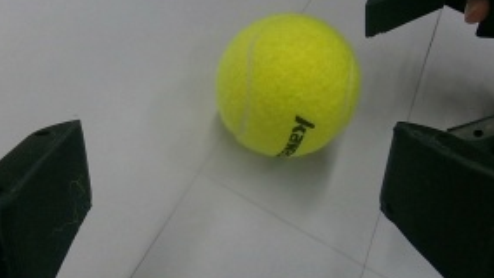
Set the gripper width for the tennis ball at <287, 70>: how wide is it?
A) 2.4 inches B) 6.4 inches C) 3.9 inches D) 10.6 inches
A)
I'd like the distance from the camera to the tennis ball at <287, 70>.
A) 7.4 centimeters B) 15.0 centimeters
B)
